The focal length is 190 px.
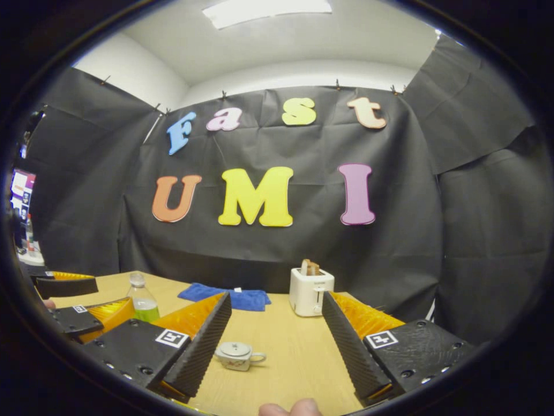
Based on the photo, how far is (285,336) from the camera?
401mm

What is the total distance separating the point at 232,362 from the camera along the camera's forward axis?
0.679 ft

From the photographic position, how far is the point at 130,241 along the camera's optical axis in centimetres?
102.9

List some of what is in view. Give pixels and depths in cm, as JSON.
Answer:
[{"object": "teapot", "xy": [238, 355], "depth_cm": 21.6}]

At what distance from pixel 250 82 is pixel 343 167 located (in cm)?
133.0

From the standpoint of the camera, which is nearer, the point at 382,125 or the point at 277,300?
the point at 277,300

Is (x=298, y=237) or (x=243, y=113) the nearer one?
(x=298, y=237)

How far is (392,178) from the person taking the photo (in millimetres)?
802

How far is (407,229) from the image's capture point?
728 millimetres

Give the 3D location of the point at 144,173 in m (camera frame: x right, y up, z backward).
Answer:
(-0.998, 0.326, -1.167)

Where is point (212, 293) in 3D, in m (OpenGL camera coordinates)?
(-0.270, -0.396, -0.680)

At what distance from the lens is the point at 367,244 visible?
77.0 cm

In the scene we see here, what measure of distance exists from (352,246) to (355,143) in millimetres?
595

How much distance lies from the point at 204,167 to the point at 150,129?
3.148ft

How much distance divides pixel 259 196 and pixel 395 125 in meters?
0.892

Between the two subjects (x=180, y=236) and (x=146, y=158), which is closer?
(x=180, y=236)

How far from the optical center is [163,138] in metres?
1.260

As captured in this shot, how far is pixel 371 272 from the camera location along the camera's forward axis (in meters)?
0.750
